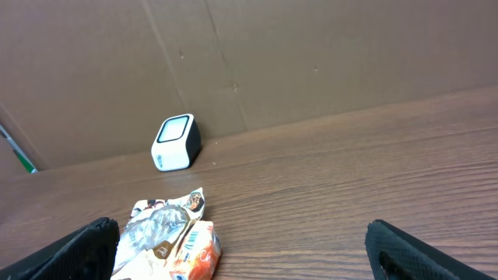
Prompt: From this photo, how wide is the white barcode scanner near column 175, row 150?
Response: 11.7cm.

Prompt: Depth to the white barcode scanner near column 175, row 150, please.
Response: 55.6cm.

